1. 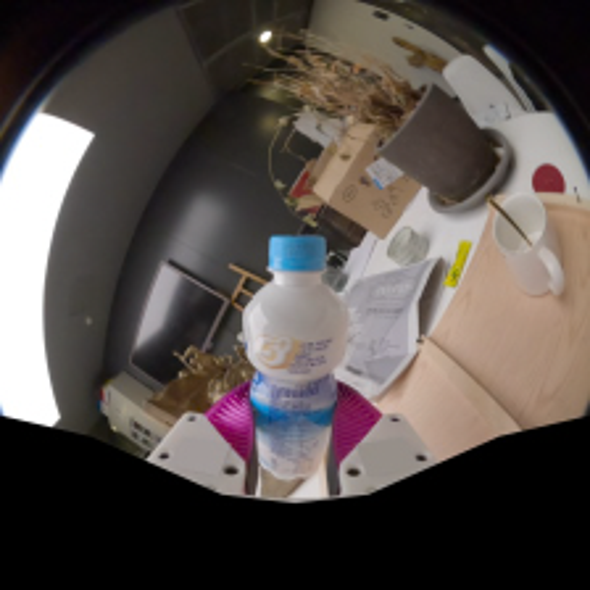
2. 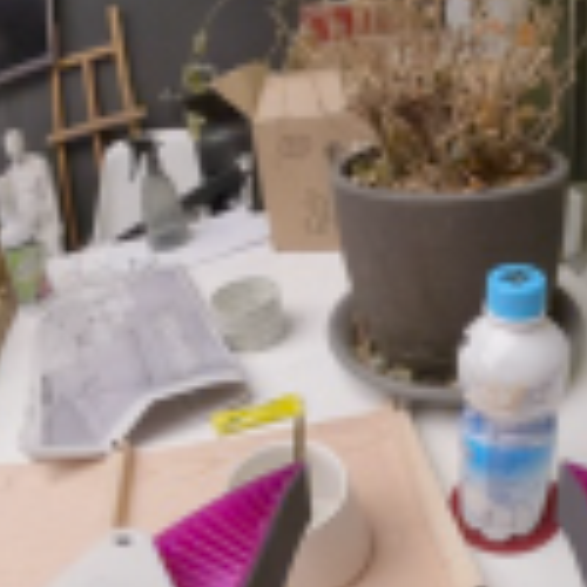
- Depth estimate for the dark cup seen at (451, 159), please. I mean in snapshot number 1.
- ~0.8 feet
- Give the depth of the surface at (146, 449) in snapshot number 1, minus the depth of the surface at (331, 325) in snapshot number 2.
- 5.5 feet
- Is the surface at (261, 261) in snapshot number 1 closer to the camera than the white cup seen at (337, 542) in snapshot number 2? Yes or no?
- no
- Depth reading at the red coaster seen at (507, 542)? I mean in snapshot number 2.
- ~1.0 feet
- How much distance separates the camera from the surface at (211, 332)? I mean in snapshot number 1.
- ~7.8 feet
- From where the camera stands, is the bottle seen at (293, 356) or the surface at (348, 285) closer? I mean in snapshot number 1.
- the bottle seen at (293, 356)
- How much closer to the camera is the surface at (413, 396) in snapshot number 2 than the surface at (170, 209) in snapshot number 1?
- 5.9 feet
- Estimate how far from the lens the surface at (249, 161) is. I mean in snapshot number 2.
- ~6.0 feet
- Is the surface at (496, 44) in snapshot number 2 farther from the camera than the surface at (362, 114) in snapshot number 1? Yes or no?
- yes
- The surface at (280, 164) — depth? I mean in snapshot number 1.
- ~7.3 feet
